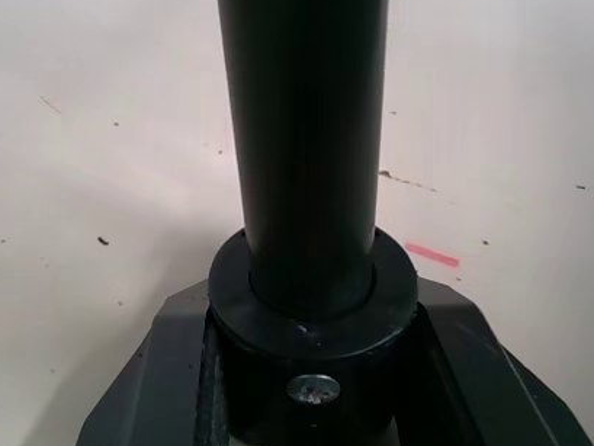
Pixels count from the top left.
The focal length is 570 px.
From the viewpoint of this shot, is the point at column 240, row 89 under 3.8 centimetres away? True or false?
False.
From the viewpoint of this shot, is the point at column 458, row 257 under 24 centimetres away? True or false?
True.
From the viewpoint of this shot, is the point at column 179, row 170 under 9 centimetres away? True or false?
False.
